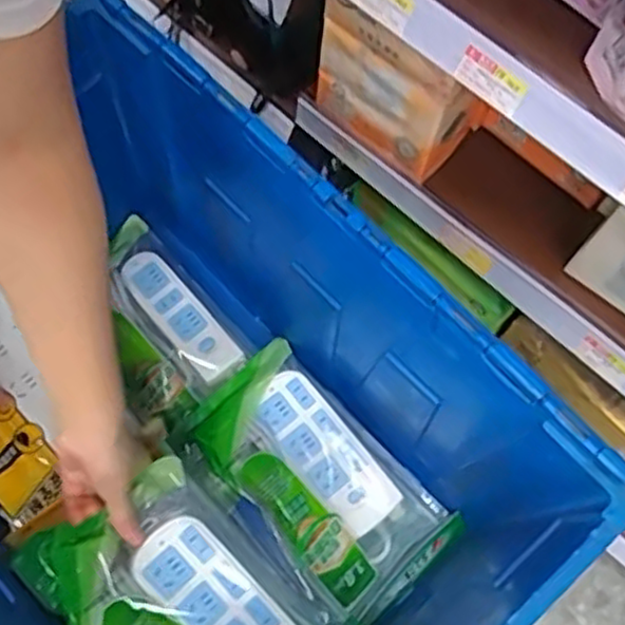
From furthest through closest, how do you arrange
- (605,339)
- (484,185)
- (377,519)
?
1. (484,185)
2. (605,339)
3. (377,519)

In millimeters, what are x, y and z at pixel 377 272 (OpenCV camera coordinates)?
(48, -29, 558)

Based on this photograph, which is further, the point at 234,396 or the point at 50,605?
the point at 234,396

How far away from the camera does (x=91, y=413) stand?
51.5cm

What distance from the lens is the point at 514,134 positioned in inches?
33.10

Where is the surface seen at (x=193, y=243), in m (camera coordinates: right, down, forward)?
(-0.135, -0.077, 0.834)

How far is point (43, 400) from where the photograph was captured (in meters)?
0.660

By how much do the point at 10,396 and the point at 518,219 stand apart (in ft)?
1.929

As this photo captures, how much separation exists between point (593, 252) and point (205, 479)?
0.459 meters

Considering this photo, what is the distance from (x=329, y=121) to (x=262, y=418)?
1.194 feet

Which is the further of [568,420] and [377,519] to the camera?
[377,519]

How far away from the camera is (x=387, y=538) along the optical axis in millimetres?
729

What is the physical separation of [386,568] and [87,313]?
414mm

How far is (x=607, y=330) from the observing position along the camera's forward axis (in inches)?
31.32

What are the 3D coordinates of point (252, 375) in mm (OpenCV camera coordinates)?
(-63, 66, 766)

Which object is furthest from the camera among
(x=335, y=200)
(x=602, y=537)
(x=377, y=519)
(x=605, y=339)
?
(x=605, y=339)

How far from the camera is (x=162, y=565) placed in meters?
0.593

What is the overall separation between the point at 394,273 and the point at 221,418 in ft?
0.937

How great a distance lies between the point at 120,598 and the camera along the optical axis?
1.887 ft

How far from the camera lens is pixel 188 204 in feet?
2.514

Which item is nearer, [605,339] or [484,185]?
[605,339]

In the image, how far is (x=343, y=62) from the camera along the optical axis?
78.9 centimetres

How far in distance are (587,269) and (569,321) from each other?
58 millimetres
